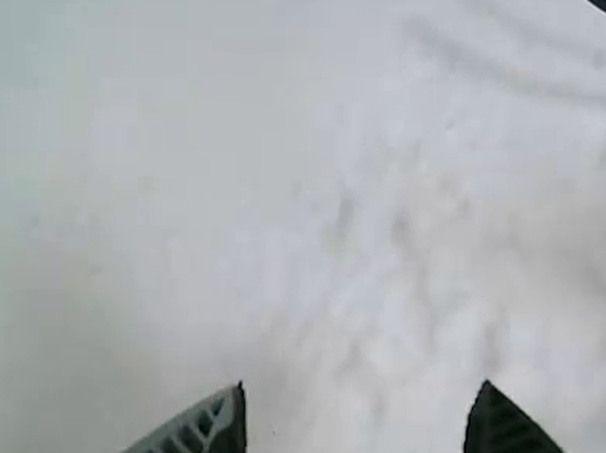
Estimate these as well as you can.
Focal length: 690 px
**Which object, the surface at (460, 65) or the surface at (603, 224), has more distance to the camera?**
the surface at (460, 65)

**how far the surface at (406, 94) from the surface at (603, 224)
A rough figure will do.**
around 9 centimetres

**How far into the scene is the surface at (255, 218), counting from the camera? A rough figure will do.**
around 25 centimetres

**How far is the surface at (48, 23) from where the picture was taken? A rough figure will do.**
around 33 centimetres

